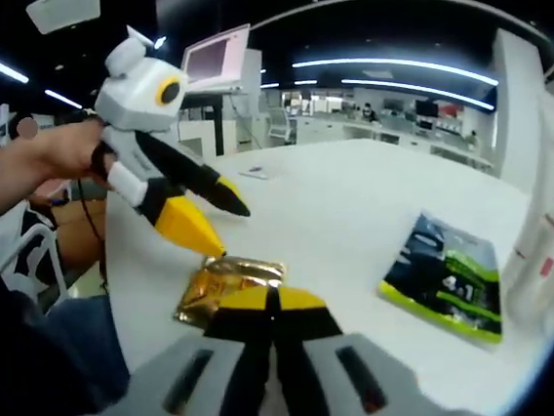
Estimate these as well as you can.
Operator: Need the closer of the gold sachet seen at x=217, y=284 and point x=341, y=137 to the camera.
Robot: the gold sachet seen at x=217, y=284
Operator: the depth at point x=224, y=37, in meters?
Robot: 0.519 m
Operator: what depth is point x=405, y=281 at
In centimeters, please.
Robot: 12.3 cm
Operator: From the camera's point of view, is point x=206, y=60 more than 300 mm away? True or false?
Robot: true
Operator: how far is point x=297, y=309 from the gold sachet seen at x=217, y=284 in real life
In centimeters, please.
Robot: 6.2 cm
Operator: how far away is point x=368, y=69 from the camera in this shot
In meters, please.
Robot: 4.020 m
